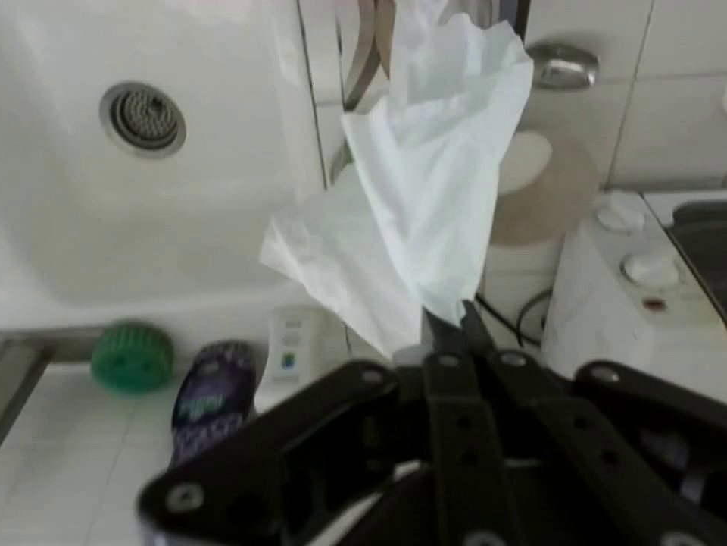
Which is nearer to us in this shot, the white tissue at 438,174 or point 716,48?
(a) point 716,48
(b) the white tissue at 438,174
b
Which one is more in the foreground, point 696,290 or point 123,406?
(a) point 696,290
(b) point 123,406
a
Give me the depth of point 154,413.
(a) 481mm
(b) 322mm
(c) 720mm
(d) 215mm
c
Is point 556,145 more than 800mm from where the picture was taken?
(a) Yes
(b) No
b
